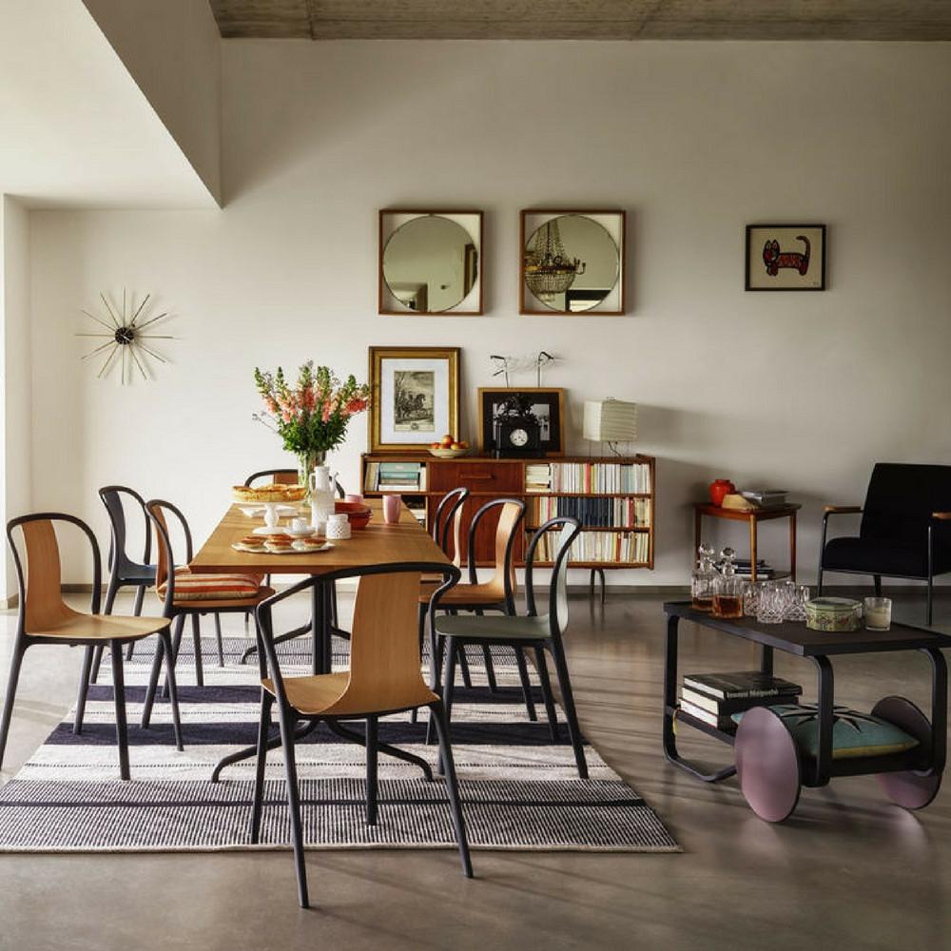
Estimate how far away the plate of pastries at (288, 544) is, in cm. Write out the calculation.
Opposite edges: (232, 544), (332, 544)
Real span ≈ 33.3 cm
Apparent span = 332 - 232 = 100 px
Focal length ≈ 1130 px
Distance = focal length · real span / apparent span = 1130 · 33.3 / 100 = 376.3 cm
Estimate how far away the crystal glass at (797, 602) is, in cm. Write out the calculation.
Opposite edges: (793, 581), (793, 621)
Real span ≈ 12.8 cm
Apparent span = 621 - 581 = 40 px
Distance = focal length · real span / apparent span = 1130 · 12.8 / 40 = 361.6 cm
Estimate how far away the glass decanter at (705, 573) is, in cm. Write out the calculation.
Opposite edges: (711, 546), (696, 607)
Real span ≈ 21.0 cm
Apparent span = √((711 - 696)² + (607 - 546)²) = 63 px
Distance = focal length · real span / apparent span = 1130 · 21.0 / 63 = 376.7 cm
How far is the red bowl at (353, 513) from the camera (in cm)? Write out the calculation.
Opposite edges: (334, 512), (371, 512)
Real span ≈ 15.1 cm
Apparent span = 371 - 334 = 37 px
Distance = focal length · real span / apparent span = 1130 · 15.1 / 37 = 461.2 cm
